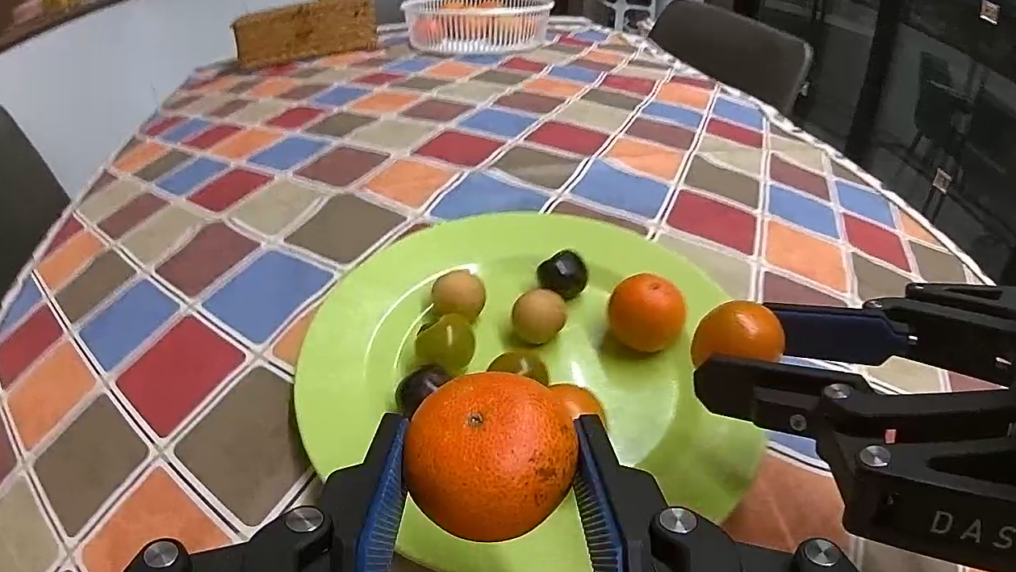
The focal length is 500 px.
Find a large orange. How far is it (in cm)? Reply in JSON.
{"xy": [488, 464], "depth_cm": 9.6}
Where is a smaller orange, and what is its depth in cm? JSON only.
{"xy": [735, 330], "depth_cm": 14.1}
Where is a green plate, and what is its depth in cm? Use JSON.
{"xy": [358, 348], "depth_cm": 23.0}
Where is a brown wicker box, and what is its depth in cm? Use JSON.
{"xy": [336, 23], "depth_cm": 72.9}
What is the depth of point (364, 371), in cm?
22.2
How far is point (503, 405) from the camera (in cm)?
10.5
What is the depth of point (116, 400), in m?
0.216
